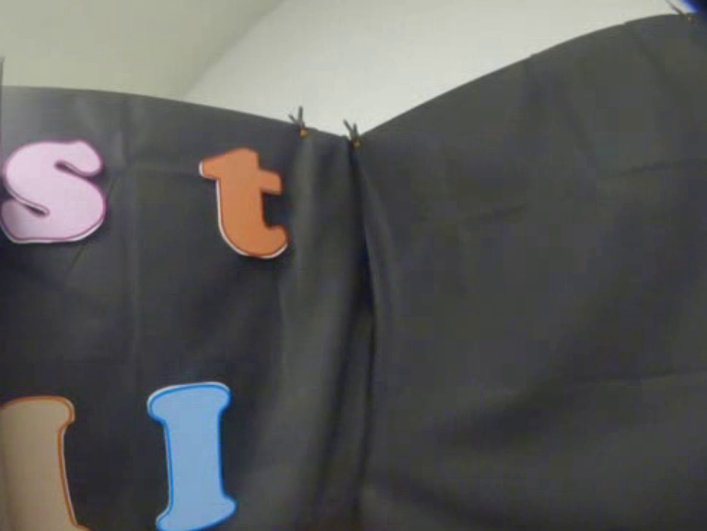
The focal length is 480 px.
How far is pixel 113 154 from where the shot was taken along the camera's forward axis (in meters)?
0.796

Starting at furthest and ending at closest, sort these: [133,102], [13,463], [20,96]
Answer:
[133,102] → [20,96] → [13,463]

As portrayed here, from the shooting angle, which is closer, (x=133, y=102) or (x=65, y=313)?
(x=65, y=313)

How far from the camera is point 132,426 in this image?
0.656 metres

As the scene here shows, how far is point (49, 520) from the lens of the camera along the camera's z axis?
0.513 m

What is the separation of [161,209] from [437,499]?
32.07 inches

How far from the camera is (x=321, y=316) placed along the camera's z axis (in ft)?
3.058

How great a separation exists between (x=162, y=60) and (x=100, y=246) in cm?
200.8

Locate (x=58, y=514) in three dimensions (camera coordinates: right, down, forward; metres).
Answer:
(-0.449, 0.455, 0.527)

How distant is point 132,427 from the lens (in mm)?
655

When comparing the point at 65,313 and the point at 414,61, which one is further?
the point at 414,61

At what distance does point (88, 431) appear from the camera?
1.988 feet

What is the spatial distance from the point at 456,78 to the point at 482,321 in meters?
0.771

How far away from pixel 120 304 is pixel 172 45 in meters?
2.062

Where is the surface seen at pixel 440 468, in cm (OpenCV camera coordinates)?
(19.3, 40.7, 80.2)

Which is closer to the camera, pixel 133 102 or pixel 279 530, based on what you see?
pixel 279 530

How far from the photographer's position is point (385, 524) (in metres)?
0.826

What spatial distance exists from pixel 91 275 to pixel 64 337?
0.134 m

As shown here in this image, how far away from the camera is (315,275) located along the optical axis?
966mm

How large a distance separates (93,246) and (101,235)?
0.101 feet

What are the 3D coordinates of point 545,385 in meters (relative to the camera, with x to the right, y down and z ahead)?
(0.348, 0.200, 0.738)

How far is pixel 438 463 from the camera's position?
0.808 metres

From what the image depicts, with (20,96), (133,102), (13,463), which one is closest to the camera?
(13,463)
